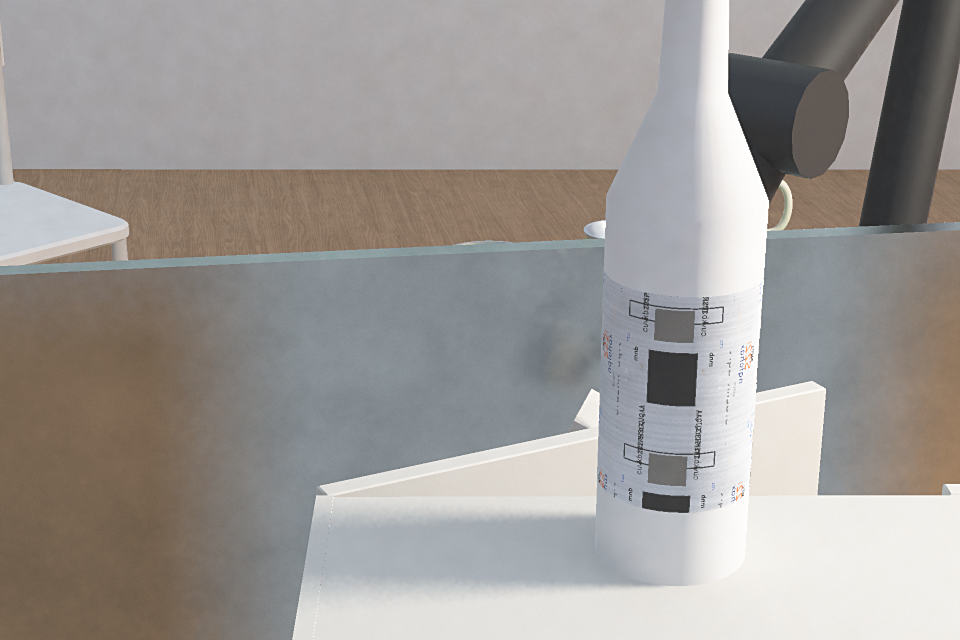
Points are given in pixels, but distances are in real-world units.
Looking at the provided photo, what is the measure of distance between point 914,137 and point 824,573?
2.396 feet

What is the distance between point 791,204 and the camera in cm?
209.2

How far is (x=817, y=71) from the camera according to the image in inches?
45.31

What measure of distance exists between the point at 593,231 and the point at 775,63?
0.96 metres

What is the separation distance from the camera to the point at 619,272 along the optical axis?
789 mm

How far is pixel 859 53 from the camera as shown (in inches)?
48.84

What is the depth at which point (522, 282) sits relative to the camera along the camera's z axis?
1.27 meters

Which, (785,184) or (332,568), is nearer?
(332,568)

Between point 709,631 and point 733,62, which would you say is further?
point 733,62

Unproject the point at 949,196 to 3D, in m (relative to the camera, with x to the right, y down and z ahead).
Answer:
(1.367, -0.360, 4.926)

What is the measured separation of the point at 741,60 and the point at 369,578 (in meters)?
0.53

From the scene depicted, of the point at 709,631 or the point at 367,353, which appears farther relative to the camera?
the point at 367,353

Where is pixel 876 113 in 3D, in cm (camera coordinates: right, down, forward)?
(120.3, -62.6, 513.3)

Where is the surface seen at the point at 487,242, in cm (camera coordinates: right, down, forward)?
(0.9, -9.4, 204.8)

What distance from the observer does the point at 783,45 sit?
1203 millimetres

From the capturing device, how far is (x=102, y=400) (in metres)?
1.25

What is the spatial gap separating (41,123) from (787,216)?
348.6 centimetres

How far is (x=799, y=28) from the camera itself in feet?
3.99

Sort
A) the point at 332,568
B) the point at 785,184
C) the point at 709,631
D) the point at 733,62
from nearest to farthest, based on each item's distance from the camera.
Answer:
the point at 709,631 → the point at 332,568 → the point at 733,62 → the point at 785,184

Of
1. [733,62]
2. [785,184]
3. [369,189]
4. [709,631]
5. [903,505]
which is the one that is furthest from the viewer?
[369,189]

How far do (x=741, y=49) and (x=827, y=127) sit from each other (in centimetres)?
398.0

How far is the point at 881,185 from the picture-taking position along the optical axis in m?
1.50

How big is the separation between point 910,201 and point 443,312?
0.47 metres
